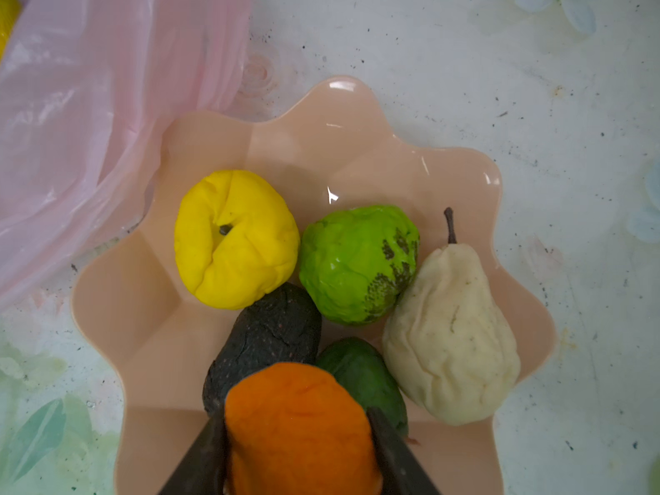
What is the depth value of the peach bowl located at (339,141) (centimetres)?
The peach bowl located at (339,141) has a depth from the camera of 18.7 cm.
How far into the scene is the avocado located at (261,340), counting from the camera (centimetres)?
The estimated depth of the avocado located at (261,340) from the camera is 14.8 cm.
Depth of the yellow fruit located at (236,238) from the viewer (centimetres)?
Along the camera's viewing axis, the yellow fruit located at (236,238) is 12.5 cm out.
